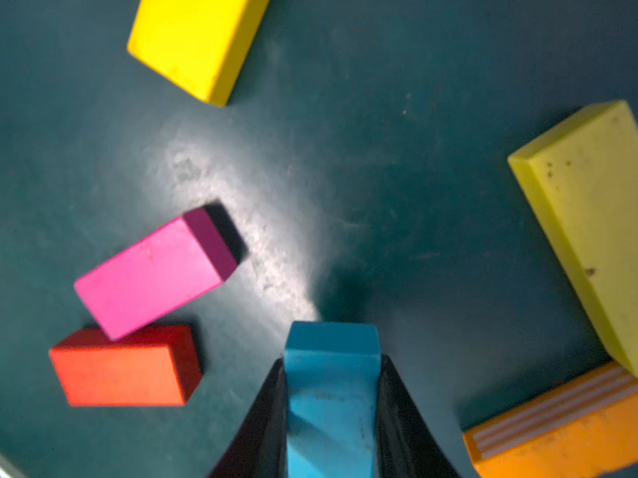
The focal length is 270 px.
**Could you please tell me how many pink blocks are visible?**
There is one pink block.

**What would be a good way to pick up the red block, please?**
Grip it gently by its long sides.

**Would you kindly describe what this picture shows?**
A gripper holds a blue block above a dark, shiny surface with several colourful blocks scattered around it.

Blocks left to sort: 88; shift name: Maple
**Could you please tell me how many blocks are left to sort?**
There are 88 blocks left to sort.

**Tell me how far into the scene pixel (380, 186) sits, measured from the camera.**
I'd estimate 10.2 cm.

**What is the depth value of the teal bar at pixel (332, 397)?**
Estimated at 8.6 cm.

